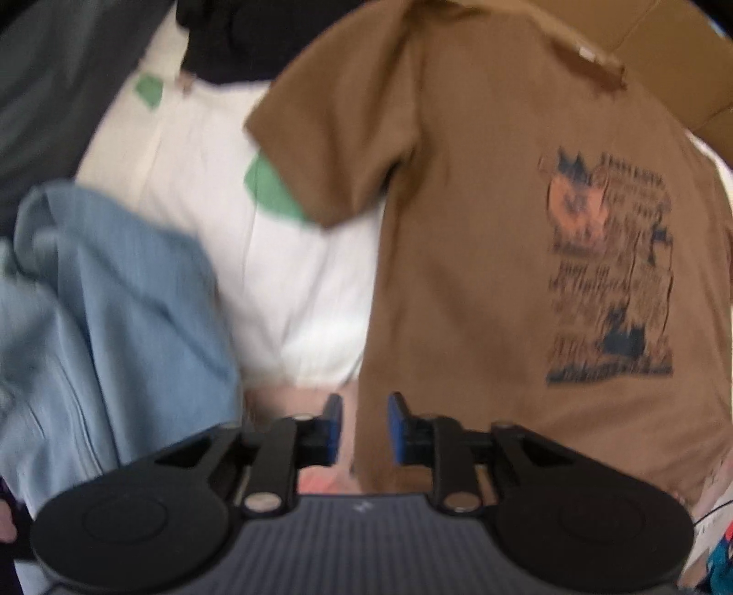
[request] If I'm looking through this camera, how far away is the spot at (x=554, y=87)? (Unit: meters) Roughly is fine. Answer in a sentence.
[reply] From the lens, the spot at (x=554, y=87) is about 0.27m away.
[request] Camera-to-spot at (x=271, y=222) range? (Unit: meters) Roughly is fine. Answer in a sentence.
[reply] The distance from the camera to the spot at (x=271, y=222) is 0.27m.
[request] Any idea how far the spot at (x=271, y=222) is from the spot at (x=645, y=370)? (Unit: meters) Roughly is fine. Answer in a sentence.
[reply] From the spot at (x=271, y=222) to the spot at (x=645, y=370) it is 0.39m.
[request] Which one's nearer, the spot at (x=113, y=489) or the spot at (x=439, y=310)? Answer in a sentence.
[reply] From the camera's viewpoint, the closer of the spot at (x=113, y=489) and the spot at (x=439, y=310) is the spot at (x=113, y=489).
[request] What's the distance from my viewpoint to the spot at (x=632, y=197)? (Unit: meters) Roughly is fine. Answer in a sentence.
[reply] The spot at (x=632, y=197) appears at a camera distance of 0.26m.
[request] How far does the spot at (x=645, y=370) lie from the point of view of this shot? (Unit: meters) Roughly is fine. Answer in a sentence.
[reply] Seen from the camera, the spot at (x=645, y=370) lies at a depth of 0.25m.
